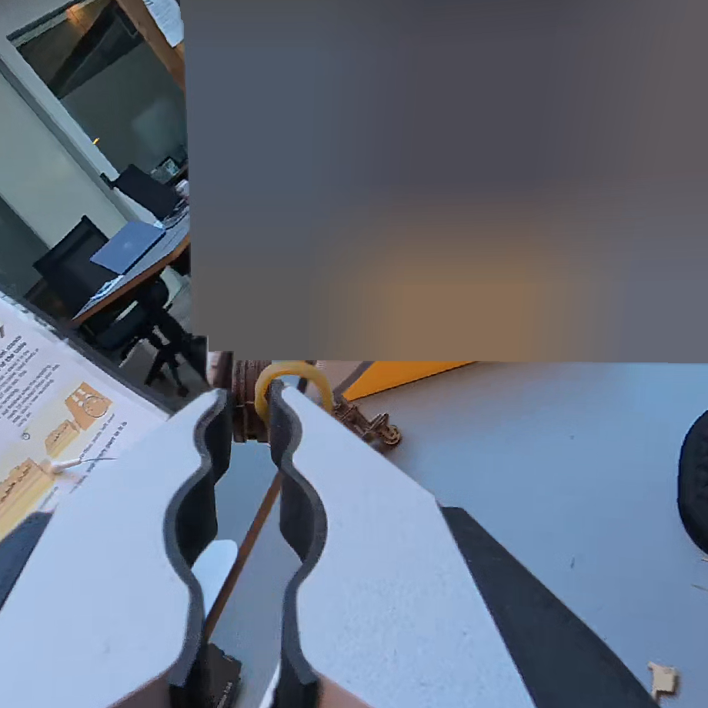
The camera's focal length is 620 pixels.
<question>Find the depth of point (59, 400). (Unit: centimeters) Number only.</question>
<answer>53.7</answer>
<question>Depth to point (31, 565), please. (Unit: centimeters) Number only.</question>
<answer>7.6</answer>
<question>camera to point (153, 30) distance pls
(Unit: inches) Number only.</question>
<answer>182.3</answer>
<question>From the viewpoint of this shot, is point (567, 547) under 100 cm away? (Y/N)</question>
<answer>Y</answer>
